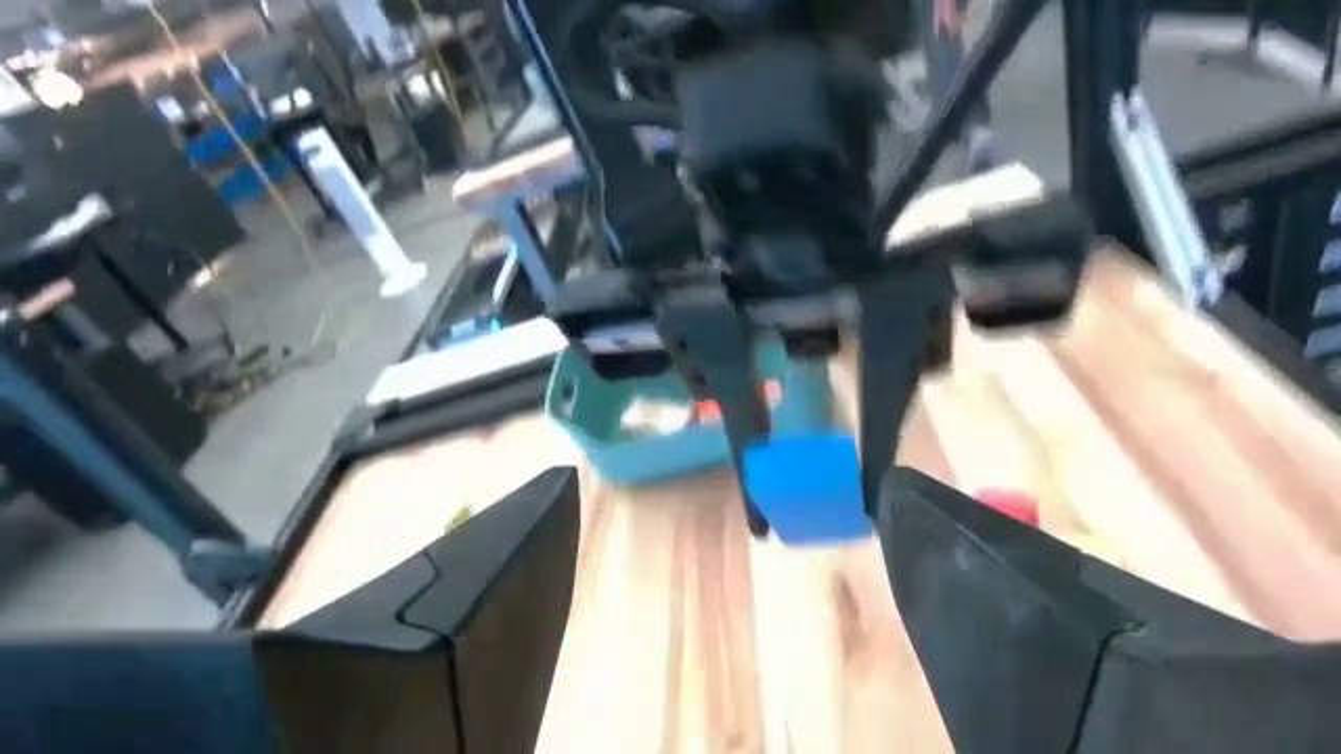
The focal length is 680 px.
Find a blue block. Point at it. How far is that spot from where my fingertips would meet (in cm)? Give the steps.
Where the fingertips would meet: pixel (737, 502), depth ≈ 11.0 cm
Blue block: pixel (803, 468), depth ≈ 18.6 cm
Ahead = object depth − fingertip depth = 18.6 − 11.0 = 7.6 cm
Right of the fingertips ≈ 2.5 cm
Down from the fingertips ≈ 0.4 cm
Straight-line distance = √(ahead² + right² + down²) = √(7.6² + 2.5² + 0.4²) = 8.0 cm
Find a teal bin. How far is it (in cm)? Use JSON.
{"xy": [635, 459], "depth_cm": 48.0}
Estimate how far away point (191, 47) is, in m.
4.20
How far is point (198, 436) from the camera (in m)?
3.16
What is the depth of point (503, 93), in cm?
545.4
